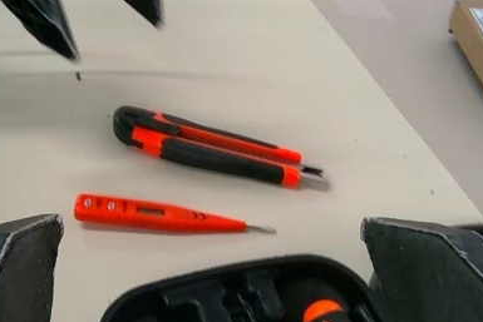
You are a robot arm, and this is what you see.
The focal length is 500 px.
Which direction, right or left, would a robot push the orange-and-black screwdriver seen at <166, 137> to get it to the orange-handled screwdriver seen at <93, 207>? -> left
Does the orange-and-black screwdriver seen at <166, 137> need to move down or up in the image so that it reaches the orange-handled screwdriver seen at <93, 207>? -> down
